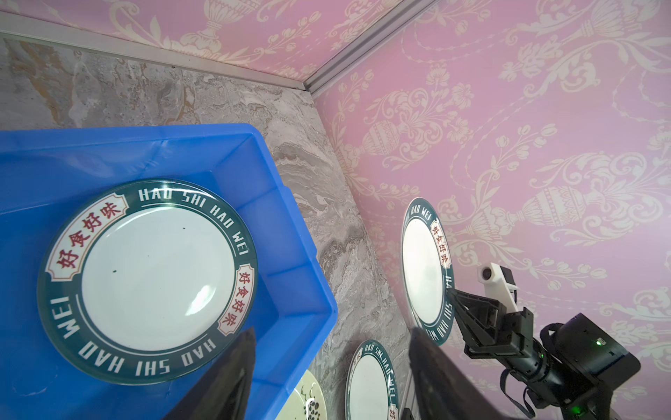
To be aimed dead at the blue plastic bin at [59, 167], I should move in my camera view up.
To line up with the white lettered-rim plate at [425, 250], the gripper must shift right.
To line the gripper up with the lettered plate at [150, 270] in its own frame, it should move 17.2 centimetres left and 6.3 centimetres down.
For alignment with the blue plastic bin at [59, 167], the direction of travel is left.
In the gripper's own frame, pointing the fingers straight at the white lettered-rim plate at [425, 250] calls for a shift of 13.8 centimetres right and 12.1 centimetres down.
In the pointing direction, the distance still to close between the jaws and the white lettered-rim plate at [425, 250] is 22.0 centimetres.
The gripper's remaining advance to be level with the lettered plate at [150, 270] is 11.5 centimetres.
